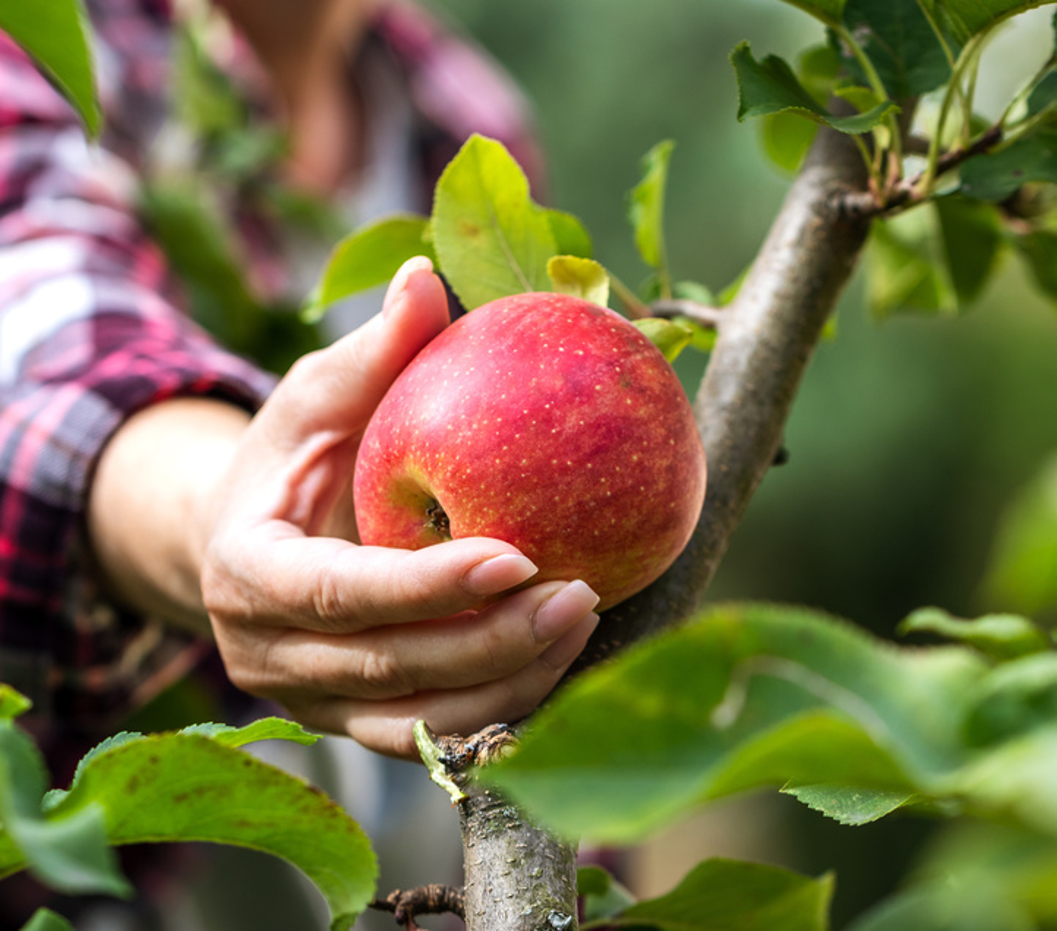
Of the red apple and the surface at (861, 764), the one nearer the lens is the surface at (861, 764).
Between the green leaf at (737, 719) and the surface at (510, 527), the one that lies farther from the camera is the surface at (510, 527).
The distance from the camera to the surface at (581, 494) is 32.8 cm.
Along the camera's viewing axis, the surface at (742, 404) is 37.0 cm out.
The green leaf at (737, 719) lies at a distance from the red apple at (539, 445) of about 11.4 cm.
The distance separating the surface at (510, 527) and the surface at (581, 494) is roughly 1.9 cm.
